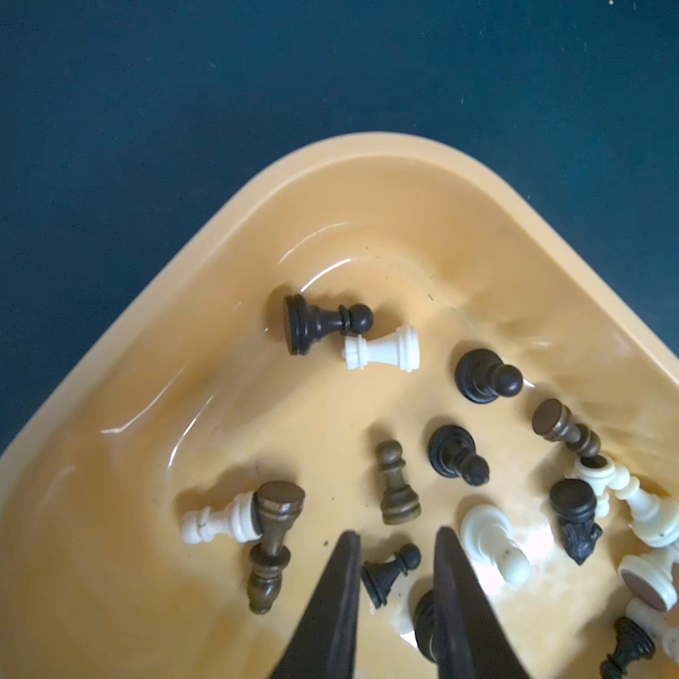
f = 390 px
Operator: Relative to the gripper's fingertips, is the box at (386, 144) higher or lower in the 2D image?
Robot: Higher
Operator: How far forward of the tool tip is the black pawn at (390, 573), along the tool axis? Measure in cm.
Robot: Approximately 3.3cm
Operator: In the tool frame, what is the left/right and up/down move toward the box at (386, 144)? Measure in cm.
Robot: Left: 0.3cm and up: 8.5cm
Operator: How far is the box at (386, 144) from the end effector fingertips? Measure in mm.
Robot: Approximately 95mm
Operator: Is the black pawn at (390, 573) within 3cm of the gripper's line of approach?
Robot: No
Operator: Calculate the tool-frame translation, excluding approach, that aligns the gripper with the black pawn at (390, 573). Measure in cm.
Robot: Left: 0.3cm and down: 5.3cm
